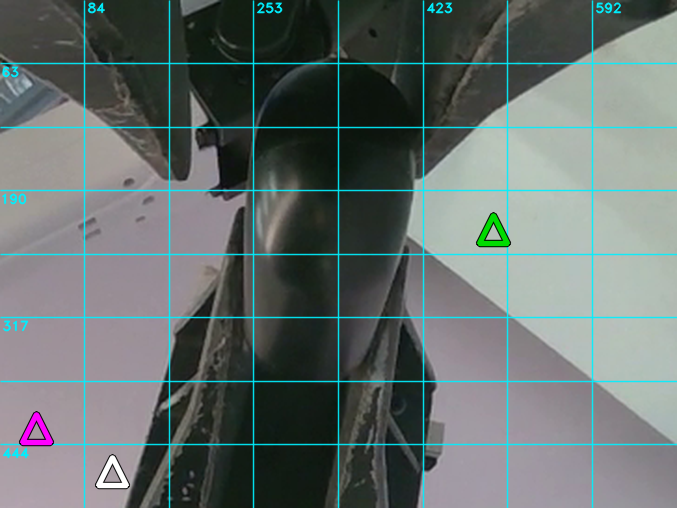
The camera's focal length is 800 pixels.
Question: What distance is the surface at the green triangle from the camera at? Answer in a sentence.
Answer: Along the camera's viewing axis, the surface at the green triangle is 562 millimeters out.

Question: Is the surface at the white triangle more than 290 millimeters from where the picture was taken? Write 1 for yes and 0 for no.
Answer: 1

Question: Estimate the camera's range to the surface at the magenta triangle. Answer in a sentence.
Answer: Looking through the camera, the surface at the magenta triangle is about 606 millimeters away.

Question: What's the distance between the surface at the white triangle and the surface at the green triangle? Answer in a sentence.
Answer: The distance of the surface at the white triangle from the surface at the green triangle is about 336 millimeters.

